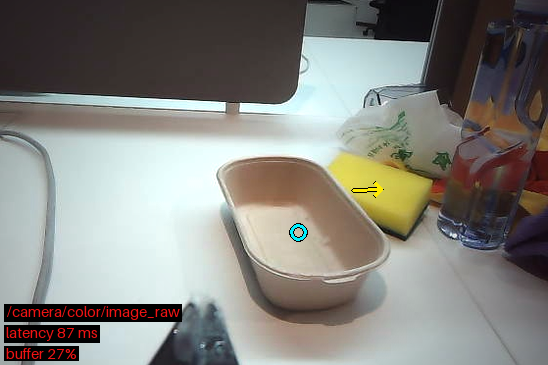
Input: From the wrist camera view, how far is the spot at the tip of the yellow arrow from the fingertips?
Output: approximately 37.2 centimetres
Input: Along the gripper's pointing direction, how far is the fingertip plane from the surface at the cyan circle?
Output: approximately 25.3 centimetres
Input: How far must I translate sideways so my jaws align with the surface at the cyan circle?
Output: 5.9 centimetres to the right
